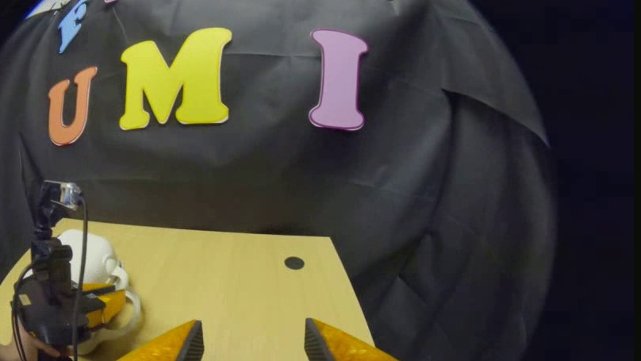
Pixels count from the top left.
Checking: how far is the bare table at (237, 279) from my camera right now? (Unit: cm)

~54.8 cm

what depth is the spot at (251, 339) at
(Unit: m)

~0.387 m

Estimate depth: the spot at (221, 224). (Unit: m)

~0.740 m

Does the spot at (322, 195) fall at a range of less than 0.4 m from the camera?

no

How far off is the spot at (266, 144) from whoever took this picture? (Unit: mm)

~687 mm

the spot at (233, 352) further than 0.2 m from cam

yes

